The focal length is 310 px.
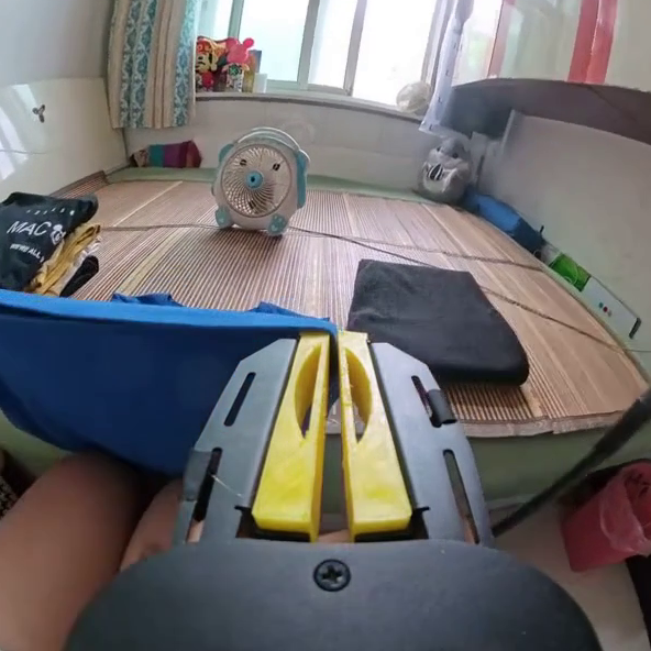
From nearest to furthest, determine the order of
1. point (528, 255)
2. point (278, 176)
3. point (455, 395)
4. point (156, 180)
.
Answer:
point (455, 395) → point (278, 176) → point (528, 255) → point (156, 180)

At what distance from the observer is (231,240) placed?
87.6cm

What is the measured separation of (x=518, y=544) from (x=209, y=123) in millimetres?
2430

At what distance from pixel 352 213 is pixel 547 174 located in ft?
3.381

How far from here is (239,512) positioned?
58 millimetres

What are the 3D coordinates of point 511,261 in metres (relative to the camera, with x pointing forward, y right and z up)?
(1.017, 0.692, 0.251)

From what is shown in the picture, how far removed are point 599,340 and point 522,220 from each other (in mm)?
776

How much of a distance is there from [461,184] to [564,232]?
0.655 meters

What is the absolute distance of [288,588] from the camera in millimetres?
40

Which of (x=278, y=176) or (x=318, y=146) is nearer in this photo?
(x=278, y=176)

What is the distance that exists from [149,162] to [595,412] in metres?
2.388

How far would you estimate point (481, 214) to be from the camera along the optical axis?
147.2 cm

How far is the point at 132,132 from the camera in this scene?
1537mm

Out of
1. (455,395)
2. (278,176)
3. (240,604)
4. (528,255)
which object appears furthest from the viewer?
(528,255)

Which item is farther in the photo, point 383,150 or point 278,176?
point 383,150

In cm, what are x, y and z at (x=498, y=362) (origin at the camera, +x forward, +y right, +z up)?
(48.8, 30.4, -6.1)

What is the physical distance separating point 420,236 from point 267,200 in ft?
1.833

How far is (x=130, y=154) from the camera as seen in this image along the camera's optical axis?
5.349 ft

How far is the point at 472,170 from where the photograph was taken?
5.404 ft

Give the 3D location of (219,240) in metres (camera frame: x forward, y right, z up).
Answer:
(0.868, -0.313, 0.252)

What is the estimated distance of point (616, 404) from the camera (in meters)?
0.480

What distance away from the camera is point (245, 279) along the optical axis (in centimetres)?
70.7

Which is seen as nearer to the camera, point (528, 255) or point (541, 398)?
point (541, 398)
